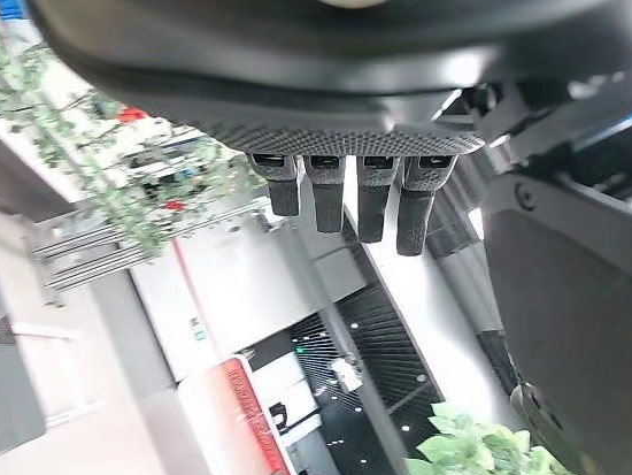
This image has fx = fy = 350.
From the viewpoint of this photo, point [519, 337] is 7.8 centimeters away.
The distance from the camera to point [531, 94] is 5.3 centimeters.
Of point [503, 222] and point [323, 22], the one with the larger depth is point [503, 222].
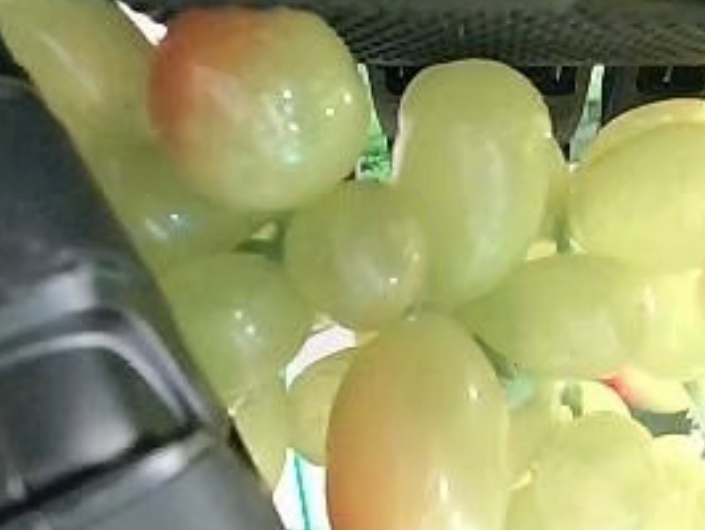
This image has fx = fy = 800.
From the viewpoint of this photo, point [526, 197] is 9.0 centimeters away.
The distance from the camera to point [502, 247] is 9.1 centimeters.
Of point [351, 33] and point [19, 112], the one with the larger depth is point [351, 33].
